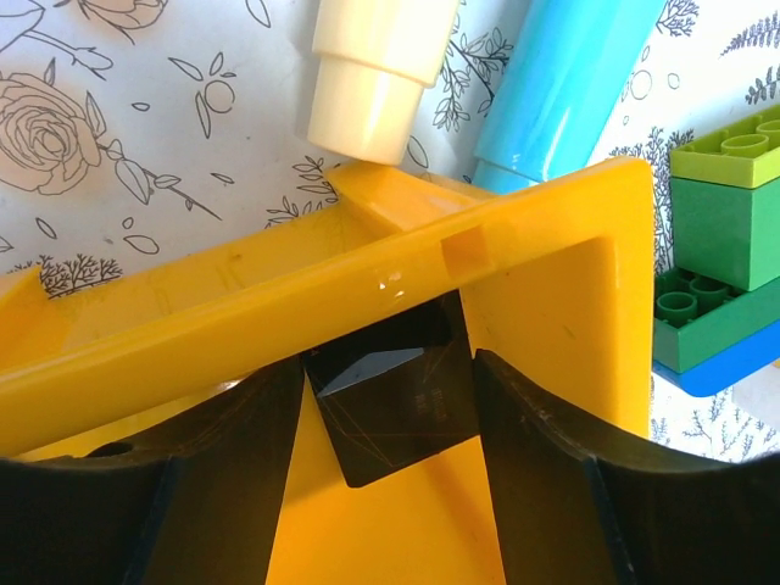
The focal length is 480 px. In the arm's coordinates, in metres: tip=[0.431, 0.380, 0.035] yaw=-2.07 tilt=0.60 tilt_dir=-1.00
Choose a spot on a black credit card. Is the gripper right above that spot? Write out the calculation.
Black credit card: pixel (397, 422)
Where the gripper would land: (380, 353)
Gap right in the image ≈ 0.007 m
Gap up in the image ≈ -0.028 m
Image right, in the arm's axes = (cos(yaw), sin(yaw)) = (cos(-2.07), sin(-2.07)) = (-0.479, -0.878)
Image up, in the arm's axes = (-sin(yaw), cos(yaw)) = (0.878, -0.479)
Move = gap right · image right + gap up · image up = 0.007 · (-0.479, -0.878) + (-0.028) · (0.878, -0.479) = (-0.028, 0.007) m
Target = tip + move = (0.431, 0.380) + (-0.028, 0.007) = (0.403, 0.387) m
Distance to move = √((-0.028)² + 0.007²) = 0.029 m
Lined up (within 0.02 m)? 0.029 ≥ 0.02, so no
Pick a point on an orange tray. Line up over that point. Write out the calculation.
Orange tray: pixel (366, 288)
Where the gripper would land: (380, 353)
Gap right in the image ≈ -0.024 m
Gap up in the image ≈ 0.047 m
Image right, in the arm's axes = (cos(yaw), sin(yaw)) = (cos(-2.07), sin(-2.07)) = (-0.479, -0.878)
Image up, in the arm's axes = (-sin(yaw), cos(yaw)) = (0.878, -0.479)
Move = gap right · image right + gap up · image up = -0.024 · (-0.479, -0.878) + 0.047 · (0.878, -0.479) = (0.053, -0.001) m
Target = tip + move = (0.431, 0.380) + (0.053, -0.001) = (0.484, 0.379) m
Distance to move = √(0.053² + (-0.001)²) = 0.053 m
Lined up before moving (within 0.02 m)? 0.053 ≥ 0.02, so no
